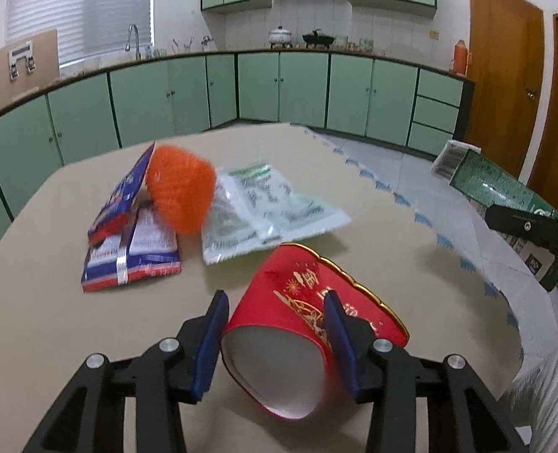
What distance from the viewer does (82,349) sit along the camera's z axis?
0.414ft

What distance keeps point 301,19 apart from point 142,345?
301.7 centimetres

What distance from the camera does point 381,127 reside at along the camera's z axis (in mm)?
1920

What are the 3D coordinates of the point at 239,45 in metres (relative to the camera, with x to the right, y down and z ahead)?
(-0.474, -2.192, 2.521)

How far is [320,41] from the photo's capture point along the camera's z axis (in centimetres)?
188.5

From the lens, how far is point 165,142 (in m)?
0.450

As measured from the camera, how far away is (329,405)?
11.3 cm

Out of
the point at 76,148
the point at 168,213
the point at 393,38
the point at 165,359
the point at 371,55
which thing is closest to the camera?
the point at 165,359

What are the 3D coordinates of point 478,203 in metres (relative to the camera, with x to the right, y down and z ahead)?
(0.144, -0.018, 0.144)

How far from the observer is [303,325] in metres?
0.097

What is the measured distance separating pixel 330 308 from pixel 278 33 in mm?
2712

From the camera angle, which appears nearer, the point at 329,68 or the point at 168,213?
the point at 168,213

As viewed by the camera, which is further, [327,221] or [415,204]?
[415,204]

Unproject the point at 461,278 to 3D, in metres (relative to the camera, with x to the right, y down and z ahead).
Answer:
(0.160, 0.044, 0.180)

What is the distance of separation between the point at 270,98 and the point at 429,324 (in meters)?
2.465

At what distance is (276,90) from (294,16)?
3.376ft

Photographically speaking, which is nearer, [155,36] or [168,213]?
[168,213]

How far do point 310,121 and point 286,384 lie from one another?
235.2cm

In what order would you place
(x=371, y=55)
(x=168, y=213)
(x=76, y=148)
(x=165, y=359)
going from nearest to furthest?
(x=165, y=359) → (x=168, y=213) → (x=76, y=148) → (x=371, y=55)

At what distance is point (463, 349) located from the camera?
5.16 inches

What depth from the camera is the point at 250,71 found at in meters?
2.152

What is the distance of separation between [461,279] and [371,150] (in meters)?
1.946

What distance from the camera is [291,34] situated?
81.13 inches
